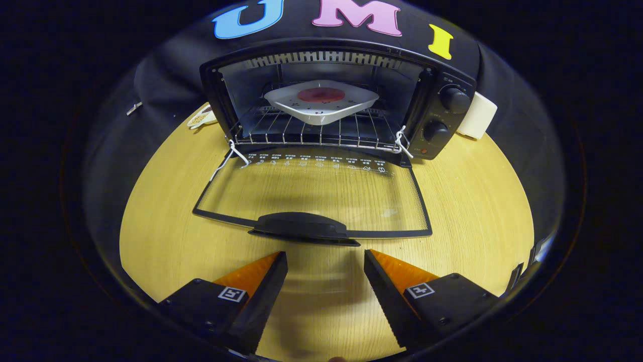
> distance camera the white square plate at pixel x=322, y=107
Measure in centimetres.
It's about 19.3 centimetres away.
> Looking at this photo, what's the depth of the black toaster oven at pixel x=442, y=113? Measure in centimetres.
14.4 centimetres, roughly.
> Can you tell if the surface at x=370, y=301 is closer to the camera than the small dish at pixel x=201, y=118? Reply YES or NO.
YES.
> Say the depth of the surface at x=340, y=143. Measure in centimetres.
21.1 centimetres or so.
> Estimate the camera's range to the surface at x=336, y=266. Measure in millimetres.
Depth: 157 millimetres.
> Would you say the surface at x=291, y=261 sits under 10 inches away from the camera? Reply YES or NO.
YES.
